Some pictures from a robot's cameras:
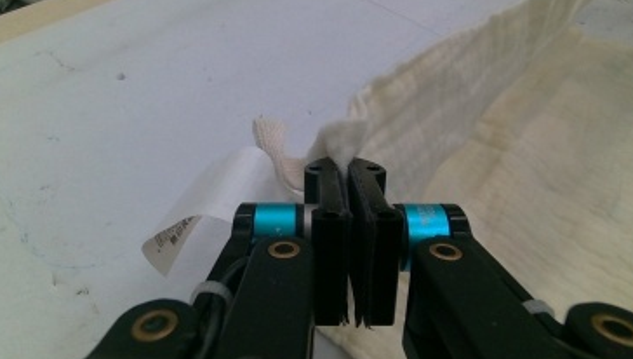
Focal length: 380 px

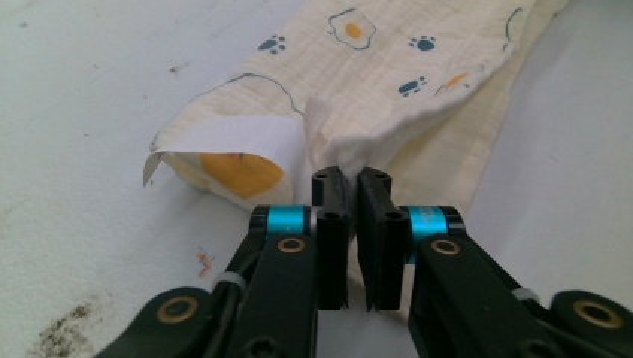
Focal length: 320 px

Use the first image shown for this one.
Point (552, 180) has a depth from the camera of 208 mm.
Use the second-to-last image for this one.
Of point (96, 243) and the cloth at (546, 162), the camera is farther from the cloth at (546, 162).
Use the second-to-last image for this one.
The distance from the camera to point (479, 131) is 229 mm.
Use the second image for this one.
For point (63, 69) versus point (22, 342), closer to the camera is point (22, 342).
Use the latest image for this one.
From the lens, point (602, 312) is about 55 mm away.
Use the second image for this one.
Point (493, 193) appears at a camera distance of 143 mm.
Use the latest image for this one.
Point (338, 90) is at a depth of 176 mm.
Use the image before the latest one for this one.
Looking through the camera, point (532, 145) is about 224 mm away.
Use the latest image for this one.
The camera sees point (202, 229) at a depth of 140 mm.
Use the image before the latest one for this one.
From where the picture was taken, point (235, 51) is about 264 mm away.
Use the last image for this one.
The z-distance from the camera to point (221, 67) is 208 mm.
